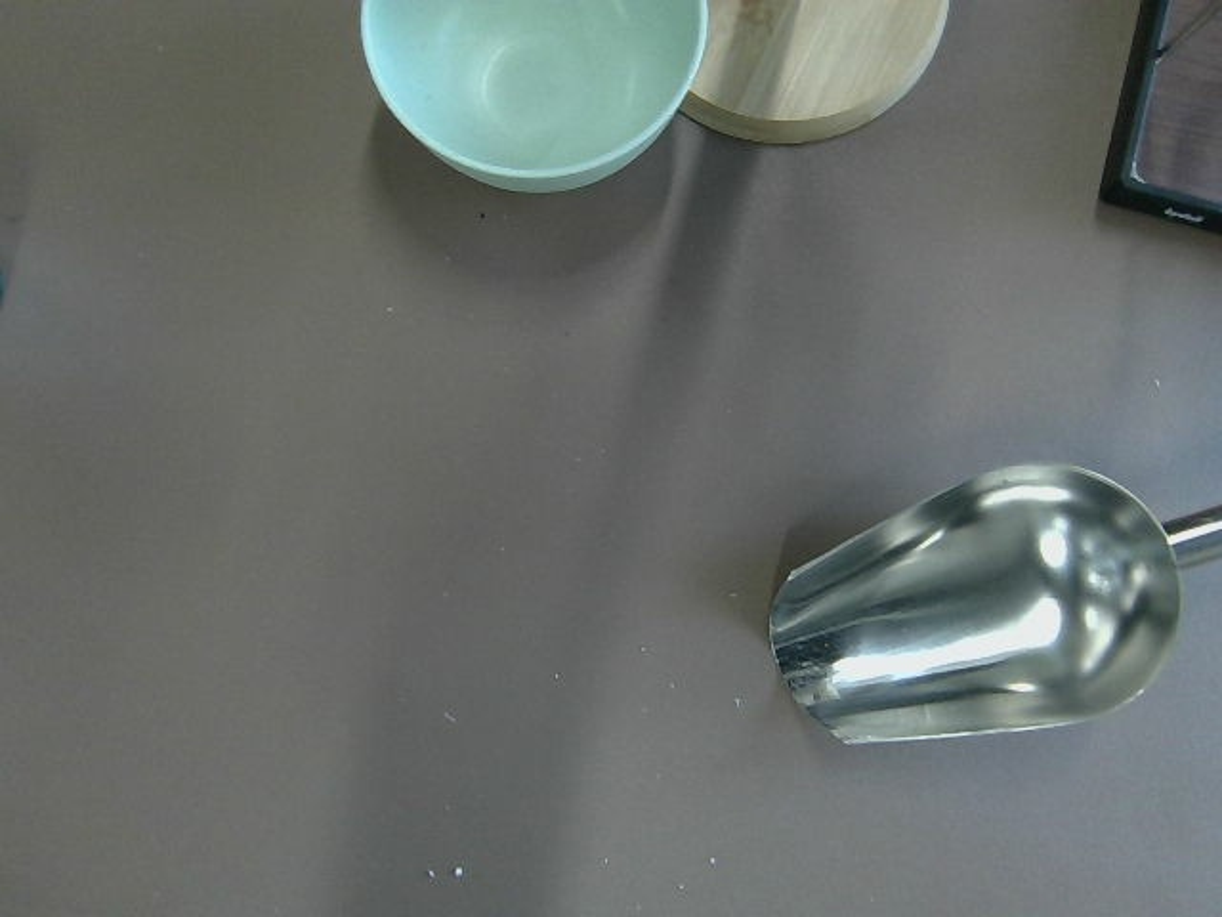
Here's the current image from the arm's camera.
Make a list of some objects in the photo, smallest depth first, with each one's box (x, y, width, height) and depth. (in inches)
metal scoop: [769, 464, 453, 279]; 13.2 in
black framed object: [1100, 0, 122, 233]; 15.0 in
round wooden board: [682, 0, 267, 143]; 15.2 in
light green bowl: [361, 0, 347, 191]; 15.3 in

